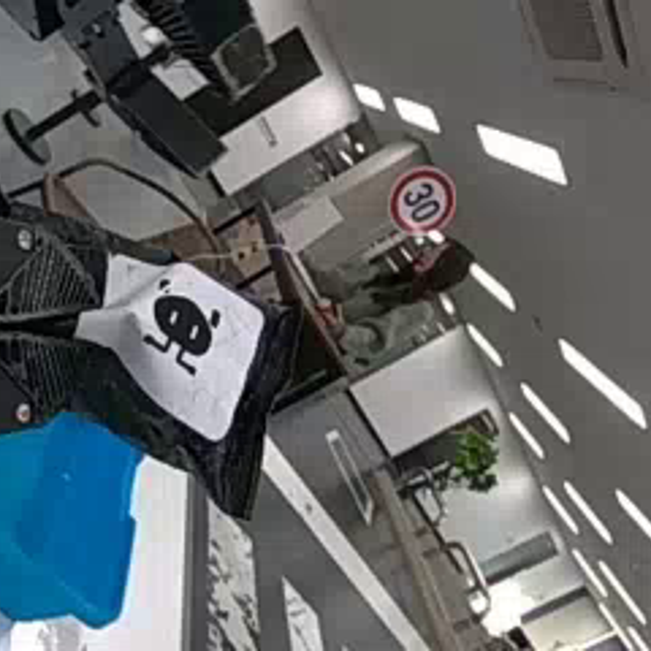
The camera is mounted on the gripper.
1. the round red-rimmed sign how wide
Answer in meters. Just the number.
0.41
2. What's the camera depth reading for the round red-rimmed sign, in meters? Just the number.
3.92
